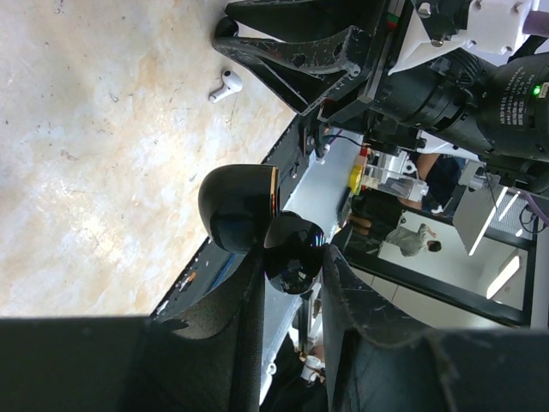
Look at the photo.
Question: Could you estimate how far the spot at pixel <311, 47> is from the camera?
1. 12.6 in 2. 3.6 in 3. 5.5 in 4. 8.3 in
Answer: 4. 8.3 in

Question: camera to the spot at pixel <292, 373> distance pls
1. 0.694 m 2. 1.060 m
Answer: 2. 1.060 m

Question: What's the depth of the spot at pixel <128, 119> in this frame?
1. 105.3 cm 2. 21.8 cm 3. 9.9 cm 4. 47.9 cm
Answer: 2. 21.8 cm

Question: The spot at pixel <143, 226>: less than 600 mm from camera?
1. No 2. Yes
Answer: 2. Yes

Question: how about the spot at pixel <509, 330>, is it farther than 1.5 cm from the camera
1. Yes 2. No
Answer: 1. Yes

